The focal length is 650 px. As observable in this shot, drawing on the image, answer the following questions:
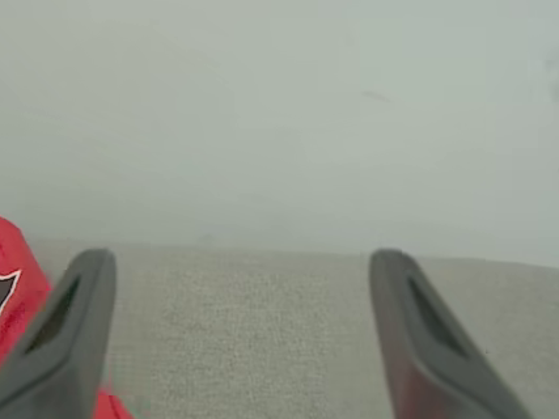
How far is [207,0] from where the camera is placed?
54.1 centimetres

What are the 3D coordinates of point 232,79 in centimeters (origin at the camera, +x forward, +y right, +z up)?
(57.1, -4.3, 11.6)

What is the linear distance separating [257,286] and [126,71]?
0.256 metres

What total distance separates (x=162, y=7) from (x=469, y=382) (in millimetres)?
514

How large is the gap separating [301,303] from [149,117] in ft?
0.875

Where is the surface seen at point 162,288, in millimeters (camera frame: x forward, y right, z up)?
(397, -74, -50)

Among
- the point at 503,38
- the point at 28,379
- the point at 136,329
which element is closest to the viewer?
the point at 28,379

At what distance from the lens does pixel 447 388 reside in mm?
80

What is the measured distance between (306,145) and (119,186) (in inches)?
7.21

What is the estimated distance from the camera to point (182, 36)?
552 millimetres

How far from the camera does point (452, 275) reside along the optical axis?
461 millimetres

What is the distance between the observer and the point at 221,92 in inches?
22.66

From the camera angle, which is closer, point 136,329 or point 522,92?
point 136,329

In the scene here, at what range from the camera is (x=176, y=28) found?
54.8 cm

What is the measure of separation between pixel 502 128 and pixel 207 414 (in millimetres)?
429

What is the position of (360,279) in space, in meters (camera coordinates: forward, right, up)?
(0.439, 0.055, -0.048)

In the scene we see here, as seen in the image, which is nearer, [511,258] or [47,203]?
[47,203]

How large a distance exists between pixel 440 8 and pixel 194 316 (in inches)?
13.96

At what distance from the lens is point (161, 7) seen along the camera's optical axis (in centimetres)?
54.1

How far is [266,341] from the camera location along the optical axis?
356 millimetres

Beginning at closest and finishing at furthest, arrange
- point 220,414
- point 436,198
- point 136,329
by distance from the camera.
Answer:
point 220,414 < point 136,329 < point 436,198

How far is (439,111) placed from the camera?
0.599 m

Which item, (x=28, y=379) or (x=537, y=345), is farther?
(x=537, y=345)
